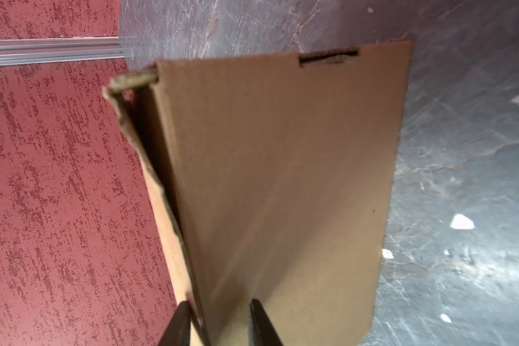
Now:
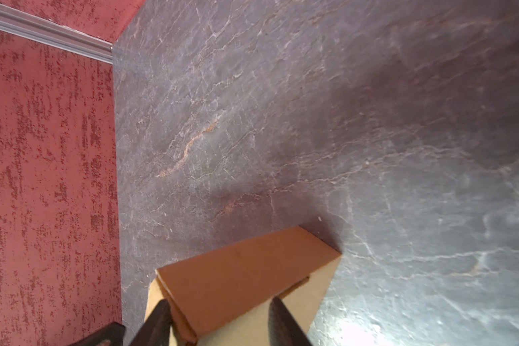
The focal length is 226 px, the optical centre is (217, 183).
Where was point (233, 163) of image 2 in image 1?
[245, 43]
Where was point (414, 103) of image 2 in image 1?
out of view
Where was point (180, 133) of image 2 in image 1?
hidden
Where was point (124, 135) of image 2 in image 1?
hidden
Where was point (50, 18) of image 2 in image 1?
[61, 34]
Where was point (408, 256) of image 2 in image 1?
out of view
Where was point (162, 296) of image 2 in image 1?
moved
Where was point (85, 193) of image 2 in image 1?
[137, 182]
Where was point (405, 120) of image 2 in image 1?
out of view
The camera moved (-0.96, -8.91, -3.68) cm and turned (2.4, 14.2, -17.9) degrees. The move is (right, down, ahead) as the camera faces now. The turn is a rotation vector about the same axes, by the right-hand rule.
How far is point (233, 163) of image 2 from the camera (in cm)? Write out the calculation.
Match in image 1: (245, 43)
Lens distortion: small, but non-square pixels can throw off triangulation
Estimated depth ≈ 26.3 cm
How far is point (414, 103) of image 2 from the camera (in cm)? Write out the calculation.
Match in image 1: out of view, so can't triangulate
Estimated depth ≈ 14.3 cm
